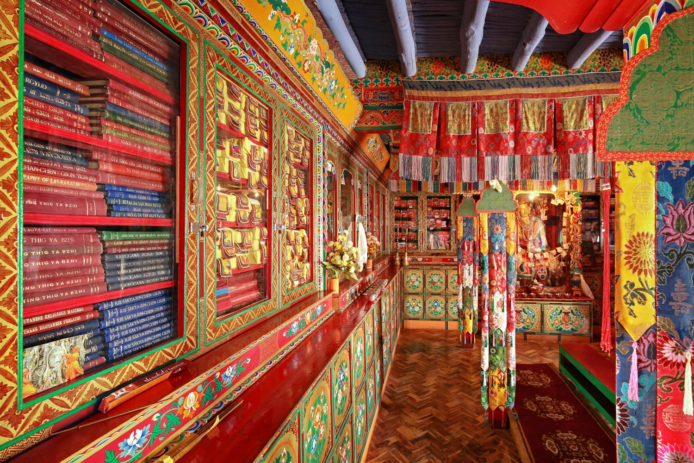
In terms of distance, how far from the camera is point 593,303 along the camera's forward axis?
25.1ft

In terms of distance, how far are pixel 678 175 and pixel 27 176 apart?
2.06 m

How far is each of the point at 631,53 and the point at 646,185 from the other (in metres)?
0.51

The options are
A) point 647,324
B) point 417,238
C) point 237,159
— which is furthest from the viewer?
point 417,238

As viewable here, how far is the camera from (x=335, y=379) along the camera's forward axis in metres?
2.31

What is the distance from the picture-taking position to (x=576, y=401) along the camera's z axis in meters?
4.21

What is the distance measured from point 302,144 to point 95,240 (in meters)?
1.93

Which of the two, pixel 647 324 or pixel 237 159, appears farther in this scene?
pixel 237 159

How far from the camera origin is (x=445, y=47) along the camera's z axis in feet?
10.1

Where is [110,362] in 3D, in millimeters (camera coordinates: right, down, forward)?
(-737, 409, 1083)

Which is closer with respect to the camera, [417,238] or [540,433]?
[540,433]

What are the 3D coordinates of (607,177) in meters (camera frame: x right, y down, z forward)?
(1.22, -0.25, 1.62)

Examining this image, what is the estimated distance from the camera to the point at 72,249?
100 centimetres

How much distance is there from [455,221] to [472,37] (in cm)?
693

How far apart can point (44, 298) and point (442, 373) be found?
5875mm

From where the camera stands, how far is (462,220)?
22.3ft

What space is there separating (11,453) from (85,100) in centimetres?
93

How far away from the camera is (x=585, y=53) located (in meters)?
2.88

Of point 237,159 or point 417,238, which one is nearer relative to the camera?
point 237,159

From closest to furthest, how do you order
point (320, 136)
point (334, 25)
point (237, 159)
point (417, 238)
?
point (237, 159) → point (334, 25) → point (320, 136) → point (417, 238)

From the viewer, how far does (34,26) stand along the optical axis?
87cm

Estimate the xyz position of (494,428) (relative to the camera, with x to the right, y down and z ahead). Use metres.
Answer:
(1.76, 2.34, 4.14)

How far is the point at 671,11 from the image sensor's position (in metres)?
1.19
